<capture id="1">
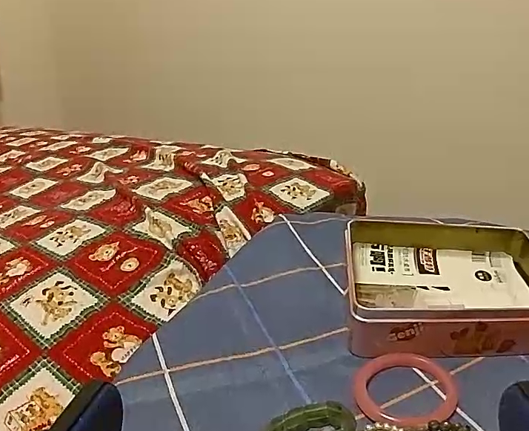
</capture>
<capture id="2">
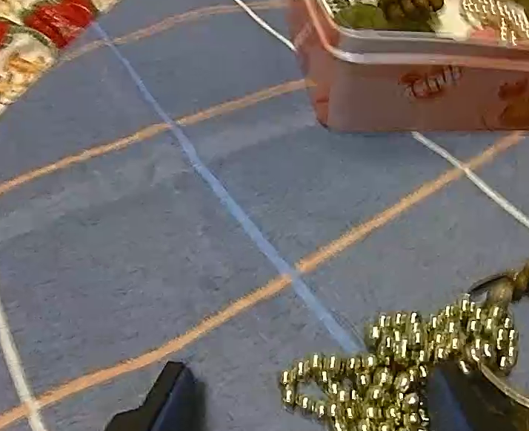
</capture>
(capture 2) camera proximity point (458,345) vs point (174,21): point (458,345)
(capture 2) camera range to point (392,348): 4.7 inches
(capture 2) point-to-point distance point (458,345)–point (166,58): 7.7 inches
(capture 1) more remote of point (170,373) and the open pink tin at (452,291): the open pink tin at (452,291)
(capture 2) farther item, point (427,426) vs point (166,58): point (166,58)
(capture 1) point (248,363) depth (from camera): 13.4 inches
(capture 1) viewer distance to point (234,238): 21.1 inches
